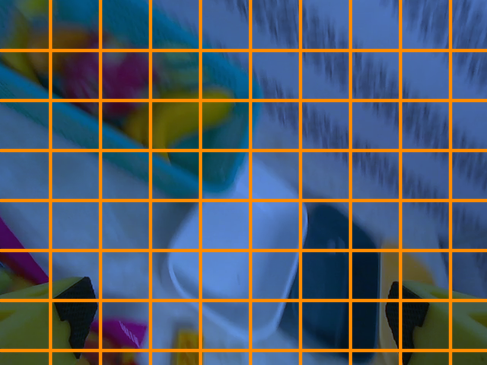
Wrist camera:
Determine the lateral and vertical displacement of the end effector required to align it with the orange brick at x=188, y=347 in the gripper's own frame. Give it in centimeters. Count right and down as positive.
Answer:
-6.0, 24.5
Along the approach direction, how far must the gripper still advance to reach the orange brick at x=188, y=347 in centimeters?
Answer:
15.5
